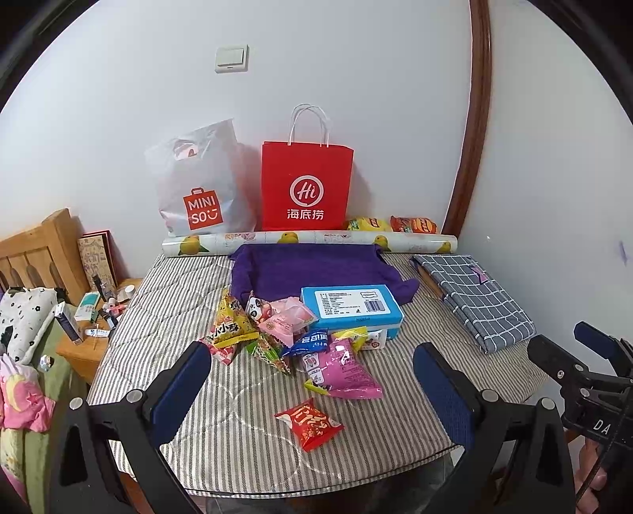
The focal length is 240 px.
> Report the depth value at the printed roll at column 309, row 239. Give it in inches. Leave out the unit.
23.6
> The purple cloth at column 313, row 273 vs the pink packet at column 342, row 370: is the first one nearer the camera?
No.
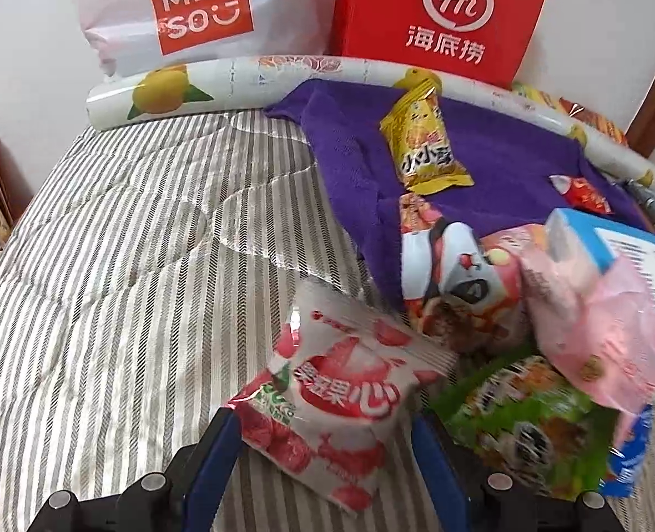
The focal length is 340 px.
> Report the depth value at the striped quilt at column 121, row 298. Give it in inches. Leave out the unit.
6.1
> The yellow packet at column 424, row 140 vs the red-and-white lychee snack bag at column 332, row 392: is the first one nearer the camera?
No.
